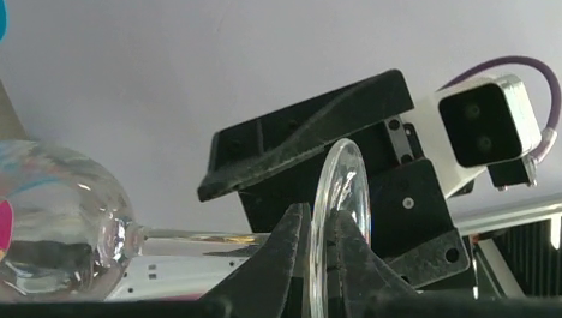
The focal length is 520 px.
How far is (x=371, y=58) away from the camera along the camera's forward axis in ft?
2.569

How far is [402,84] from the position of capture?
0.851 ft

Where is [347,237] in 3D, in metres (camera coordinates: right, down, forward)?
(0.014, 0.016, 0.109)

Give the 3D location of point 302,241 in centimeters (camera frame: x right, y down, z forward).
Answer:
(0.5, 1.7, 10.7)

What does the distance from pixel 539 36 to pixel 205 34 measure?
0.510m

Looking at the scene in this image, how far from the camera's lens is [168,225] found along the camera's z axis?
0.920 metres

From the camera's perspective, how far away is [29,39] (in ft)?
2.513

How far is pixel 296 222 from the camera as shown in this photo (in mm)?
121

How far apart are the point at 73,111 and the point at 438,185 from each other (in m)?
0.687

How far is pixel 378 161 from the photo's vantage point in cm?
27.3

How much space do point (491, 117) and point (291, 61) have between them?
546mm

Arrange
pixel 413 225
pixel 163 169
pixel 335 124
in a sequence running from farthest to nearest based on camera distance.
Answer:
pixel 163 169 → pixel 413 225 → pixel 335 124

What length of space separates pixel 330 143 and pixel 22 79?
0.690m

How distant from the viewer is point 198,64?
787 mm

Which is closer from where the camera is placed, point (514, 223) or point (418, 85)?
point (418, 85)

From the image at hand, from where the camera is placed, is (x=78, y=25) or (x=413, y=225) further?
(x=78, y=25)

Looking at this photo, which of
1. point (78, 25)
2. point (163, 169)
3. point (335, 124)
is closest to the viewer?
point (335, 124)

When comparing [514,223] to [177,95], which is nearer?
[177,95]

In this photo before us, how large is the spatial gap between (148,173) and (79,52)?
21.8cm

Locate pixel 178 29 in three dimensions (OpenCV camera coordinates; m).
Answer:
(-0.147, -0.189, 0.763)

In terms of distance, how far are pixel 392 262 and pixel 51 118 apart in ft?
2.323

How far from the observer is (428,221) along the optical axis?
264 millimetres

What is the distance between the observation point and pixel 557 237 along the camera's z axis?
401.4cm
